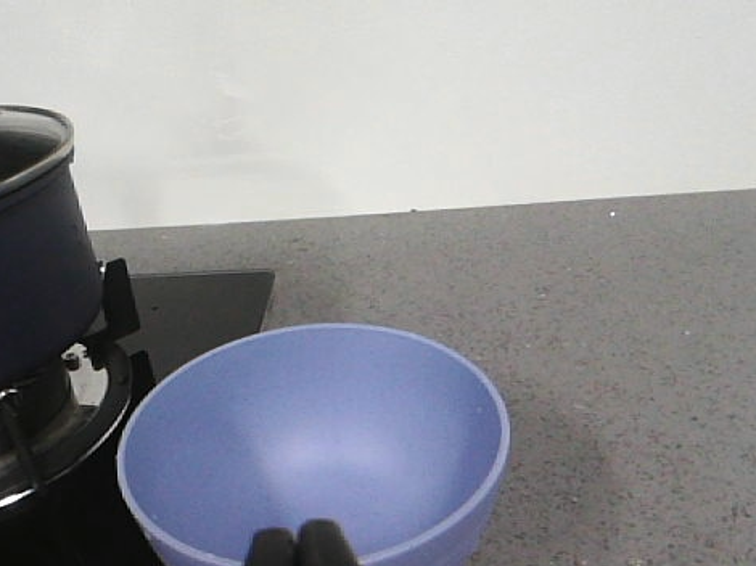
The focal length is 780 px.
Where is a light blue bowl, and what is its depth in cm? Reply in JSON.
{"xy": [362, 426], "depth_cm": 38.9}
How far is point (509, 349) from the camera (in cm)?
46.5
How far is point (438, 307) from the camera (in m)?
0.51
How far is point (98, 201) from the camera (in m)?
0.66
